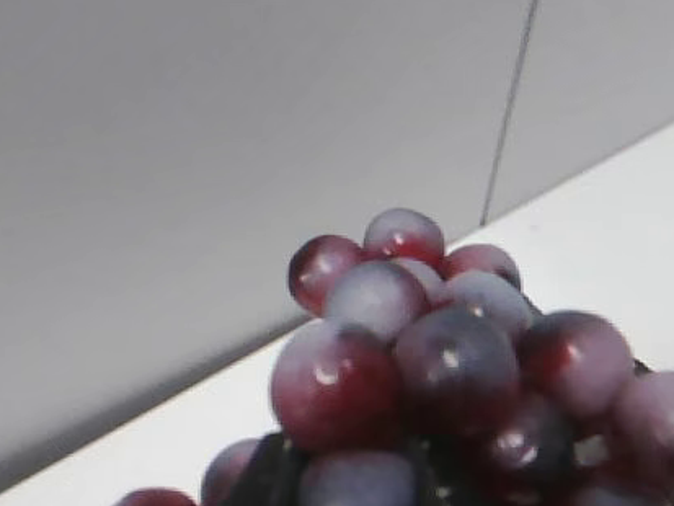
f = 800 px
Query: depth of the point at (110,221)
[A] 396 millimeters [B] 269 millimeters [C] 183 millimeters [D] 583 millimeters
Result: A
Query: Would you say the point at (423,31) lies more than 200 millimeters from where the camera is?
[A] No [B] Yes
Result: B
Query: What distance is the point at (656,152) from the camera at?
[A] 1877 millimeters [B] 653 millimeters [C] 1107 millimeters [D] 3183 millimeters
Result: B
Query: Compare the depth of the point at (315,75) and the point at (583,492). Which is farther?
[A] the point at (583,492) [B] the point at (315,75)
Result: B
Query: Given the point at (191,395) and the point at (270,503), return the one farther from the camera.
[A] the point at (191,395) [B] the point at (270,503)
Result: A
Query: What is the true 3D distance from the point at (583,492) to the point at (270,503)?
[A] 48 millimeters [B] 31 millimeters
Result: A
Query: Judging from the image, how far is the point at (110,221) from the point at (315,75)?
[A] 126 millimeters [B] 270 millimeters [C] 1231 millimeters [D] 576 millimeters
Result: A
